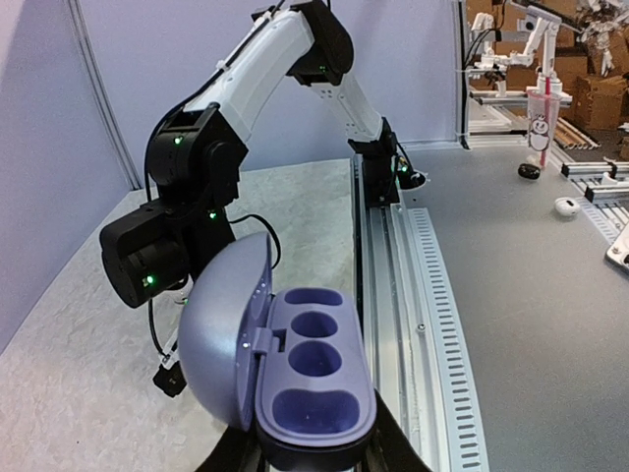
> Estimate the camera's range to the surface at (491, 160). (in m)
0.726 m
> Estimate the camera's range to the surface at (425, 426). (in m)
0.297 m
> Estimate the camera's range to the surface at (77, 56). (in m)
0.727 m
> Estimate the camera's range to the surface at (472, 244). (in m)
0.508 m
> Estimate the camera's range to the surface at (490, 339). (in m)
0.363 m
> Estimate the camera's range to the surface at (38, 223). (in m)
0.623 m
